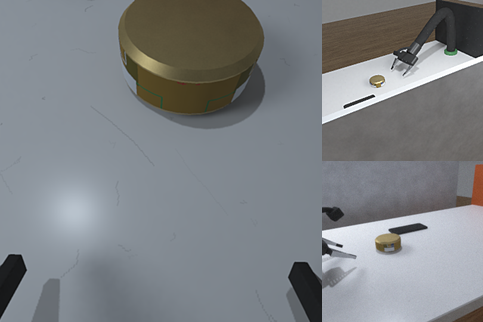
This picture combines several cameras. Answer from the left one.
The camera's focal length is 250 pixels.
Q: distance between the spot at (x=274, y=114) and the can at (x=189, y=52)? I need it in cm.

6.9 cm

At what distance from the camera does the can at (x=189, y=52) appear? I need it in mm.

131 mm

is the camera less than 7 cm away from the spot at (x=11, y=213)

no

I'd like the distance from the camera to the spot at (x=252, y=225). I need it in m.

0.126 m

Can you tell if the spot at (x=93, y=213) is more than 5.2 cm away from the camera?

yes

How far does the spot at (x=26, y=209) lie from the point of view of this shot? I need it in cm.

12.4 cm

